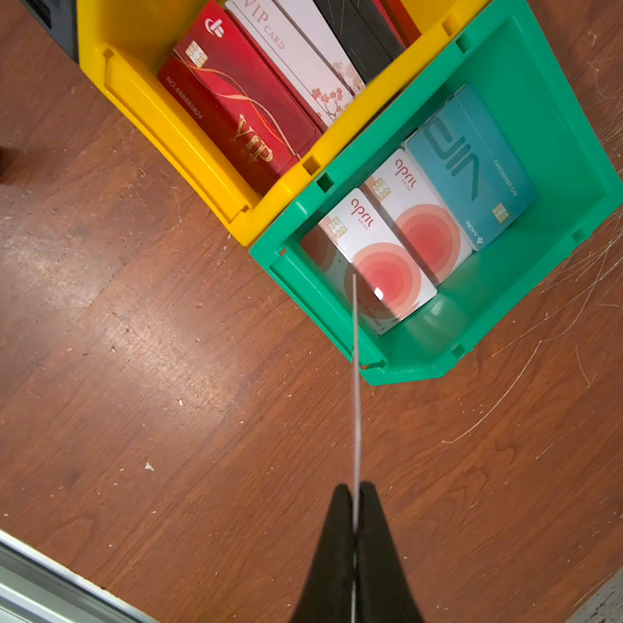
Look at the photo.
Input: The teal VIP card at (458,146) — how wide is it in reality?
Output: Around 0.054 m.
Input: Find the depth of the green bin at (500,57).
Output: Around 0.185 m.
Input: how long is the thing, the teal VIP card at (458,146)
Output: Around 0.086 m.
Input: how far away is the teal VIP card at (458,146) from the camera in this shot
Output: Around 0.226 m.
